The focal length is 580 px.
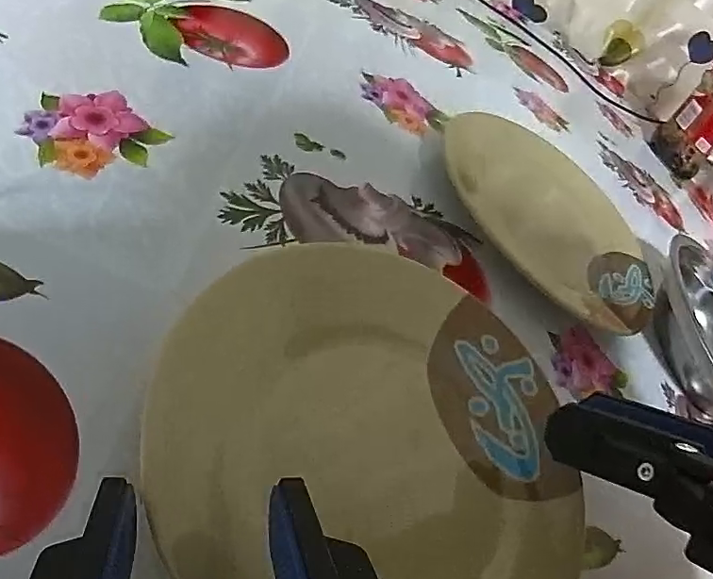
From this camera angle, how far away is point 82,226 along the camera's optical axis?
6.96 inches

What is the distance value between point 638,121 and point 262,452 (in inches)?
25.42

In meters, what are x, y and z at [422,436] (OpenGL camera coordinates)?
(0.021, -0.044, -0.175)

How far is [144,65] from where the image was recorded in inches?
9.55

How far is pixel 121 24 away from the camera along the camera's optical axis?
0.841 ft

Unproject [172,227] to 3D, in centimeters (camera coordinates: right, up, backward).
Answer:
(-6.3, 2.2, -19.4)

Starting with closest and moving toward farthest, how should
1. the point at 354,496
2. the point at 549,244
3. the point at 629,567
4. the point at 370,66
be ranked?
the point at 354,496, the point at 629,567, the point at 549,244, the point at 370,66

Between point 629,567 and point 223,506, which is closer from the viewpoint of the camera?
point 223,506

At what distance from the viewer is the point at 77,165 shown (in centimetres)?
19.1

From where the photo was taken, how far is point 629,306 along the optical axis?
28.4cm

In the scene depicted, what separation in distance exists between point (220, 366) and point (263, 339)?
1.7cm

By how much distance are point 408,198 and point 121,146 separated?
129 millimetres

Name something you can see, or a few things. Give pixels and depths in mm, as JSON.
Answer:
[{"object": "tablecloth", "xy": [33, 225], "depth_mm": 168}]

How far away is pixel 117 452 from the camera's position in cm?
14.1

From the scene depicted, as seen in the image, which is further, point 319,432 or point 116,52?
point 116,52

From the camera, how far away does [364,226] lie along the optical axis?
24.0cm

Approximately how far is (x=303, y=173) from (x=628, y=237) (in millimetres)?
211

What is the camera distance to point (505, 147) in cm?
32.4
